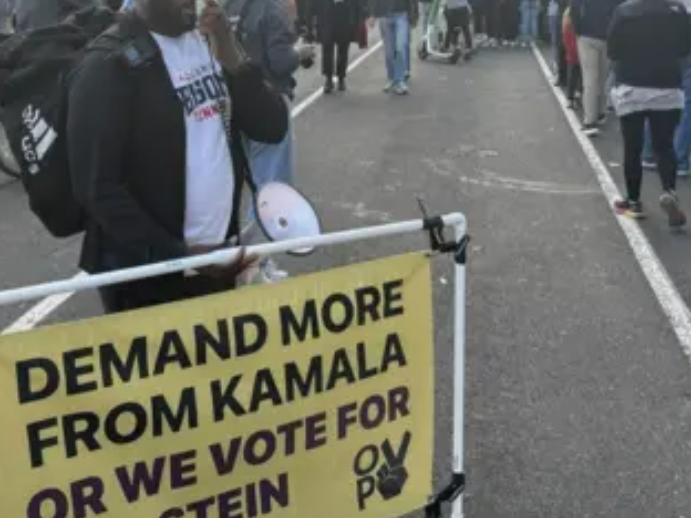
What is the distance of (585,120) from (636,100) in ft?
15.7

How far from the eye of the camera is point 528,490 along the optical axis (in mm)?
4116

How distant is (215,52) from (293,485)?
131cm

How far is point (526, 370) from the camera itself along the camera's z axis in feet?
17.5

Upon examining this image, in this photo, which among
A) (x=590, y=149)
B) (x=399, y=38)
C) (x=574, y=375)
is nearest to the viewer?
(x=574, y=375)

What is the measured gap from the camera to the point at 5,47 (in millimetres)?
4191

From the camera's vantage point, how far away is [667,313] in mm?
6200

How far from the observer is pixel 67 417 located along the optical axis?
2.57 m

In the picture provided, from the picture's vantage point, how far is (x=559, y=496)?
406 centimetres

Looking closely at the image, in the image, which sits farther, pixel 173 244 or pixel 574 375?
pixel 574 375

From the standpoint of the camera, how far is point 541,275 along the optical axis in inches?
274

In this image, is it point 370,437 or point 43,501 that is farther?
point 370,437

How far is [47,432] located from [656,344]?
391cm

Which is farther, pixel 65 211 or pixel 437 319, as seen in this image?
pixel 437 319

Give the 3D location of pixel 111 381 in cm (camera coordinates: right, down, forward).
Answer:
(-54, 29, 260)

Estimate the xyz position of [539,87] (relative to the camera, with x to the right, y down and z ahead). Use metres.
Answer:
(2.97, -2.62, 16.86)

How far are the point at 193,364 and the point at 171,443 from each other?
0.21 metres

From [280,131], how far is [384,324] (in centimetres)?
77

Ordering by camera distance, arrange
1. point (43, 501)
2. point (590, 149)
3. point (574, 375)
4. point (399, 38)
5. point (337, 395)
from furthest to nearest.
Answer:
point (399, 38)
point (590, 149)
point (574, 375)
point (337, 395)
point (43, 501)

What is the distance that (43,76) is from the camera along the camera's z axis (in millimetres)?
3467

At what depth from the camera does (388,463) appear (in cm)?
332

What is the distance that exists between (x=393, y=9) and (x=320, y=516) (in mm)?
13540

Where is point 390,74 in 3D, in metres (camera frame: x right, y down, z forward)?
(0.67, -2.70, 16.18)
